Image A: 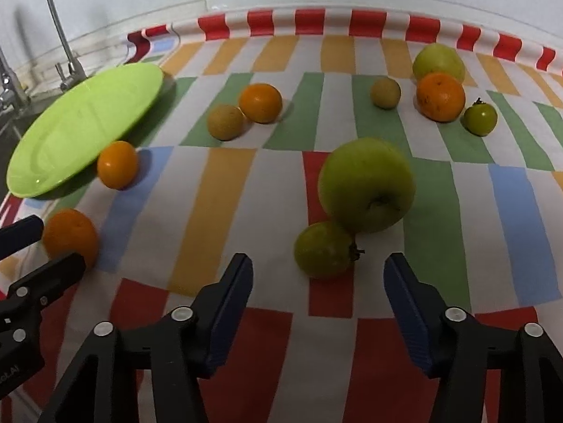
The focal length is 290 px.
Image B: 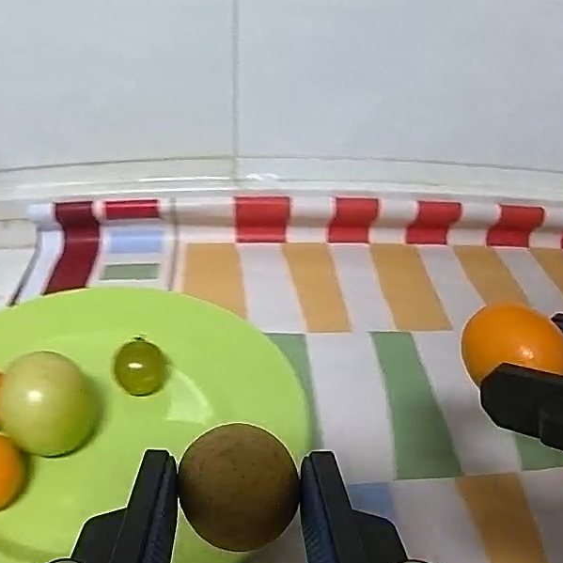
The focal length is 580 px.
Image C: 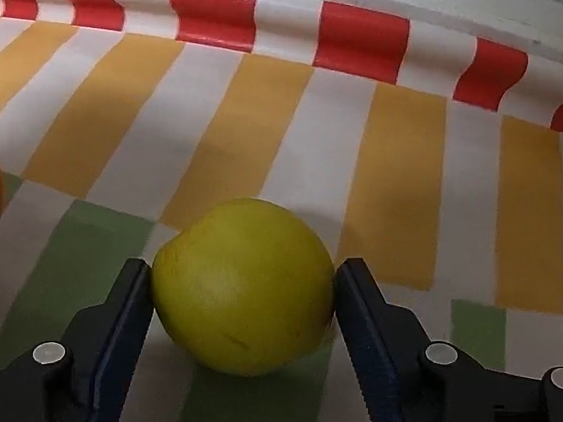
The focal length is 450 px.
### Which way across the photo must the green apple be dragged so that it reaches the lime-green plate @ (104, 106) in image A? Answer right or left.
Left.

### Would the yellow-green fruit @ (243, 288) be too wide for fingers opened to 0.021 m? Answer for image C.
Yes.

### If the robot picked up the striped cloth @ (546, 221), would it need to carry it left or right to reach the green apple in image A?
Left.

